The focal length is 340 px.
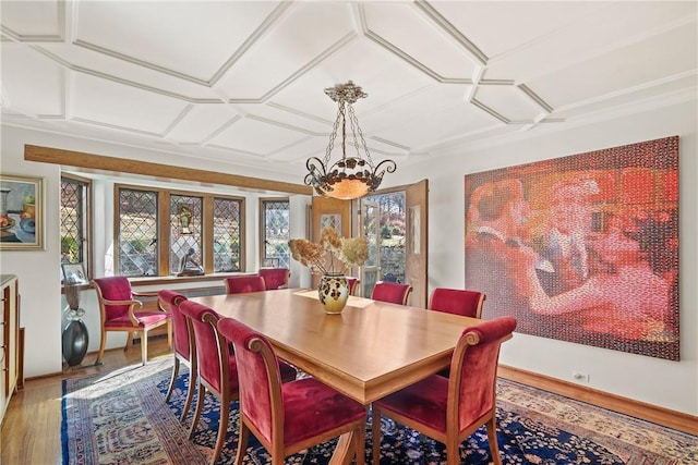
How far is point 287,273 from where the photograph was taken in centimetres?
543

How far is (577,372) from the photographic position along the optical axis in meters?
2.99

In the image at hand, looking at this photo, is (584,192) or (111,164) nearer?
(584,192)

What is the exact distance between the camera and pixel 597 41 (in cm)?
184

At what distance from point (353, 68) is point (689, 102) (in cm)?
250

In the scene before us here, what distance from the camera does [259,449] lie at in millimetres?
2150

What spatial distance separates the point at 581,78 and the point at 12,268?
493 cm

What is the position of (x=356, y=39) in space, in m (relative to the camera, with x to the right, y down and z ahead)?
(0.04, -1.02, 1.80)

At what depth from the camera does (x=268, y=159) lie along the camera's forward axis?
447 cm

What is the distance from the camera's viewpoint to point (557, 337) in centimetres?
311

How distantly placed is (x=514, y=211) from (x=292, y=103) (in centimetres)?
236

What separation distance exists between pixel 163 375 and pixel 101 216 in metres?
2.44

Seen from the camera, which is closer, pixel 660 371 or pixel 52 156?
pixel 660 371

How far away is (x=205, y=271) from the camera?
5.43 m

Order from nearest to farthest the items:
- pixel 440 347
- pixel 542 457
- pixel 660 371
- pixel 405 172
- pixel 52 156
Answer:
pixel 440 347, pixel 542 457, pixel 660 371, pixel 52 156, pixel 405 172

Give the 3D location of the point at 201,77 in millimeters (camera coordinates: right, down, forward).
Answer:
(-977, -1024, 2244)

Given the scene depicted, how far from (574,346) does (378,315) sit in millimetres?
1923

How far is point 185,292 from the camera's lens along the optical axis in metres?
5.05

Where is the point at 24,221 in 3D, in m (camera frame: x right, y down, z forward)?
(-3.01, -0.10, 3.15)

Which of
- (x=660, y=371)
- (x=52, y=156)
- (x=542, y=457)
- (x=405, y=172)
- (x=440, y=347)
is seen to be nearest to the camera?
(x=440, y=347)

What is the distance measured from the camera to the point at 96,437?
2.27 meters

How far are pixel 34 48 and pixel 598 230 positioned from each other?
410 centimetres

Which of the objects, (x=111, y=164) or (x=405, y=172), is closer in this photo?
(x=111, y=164)
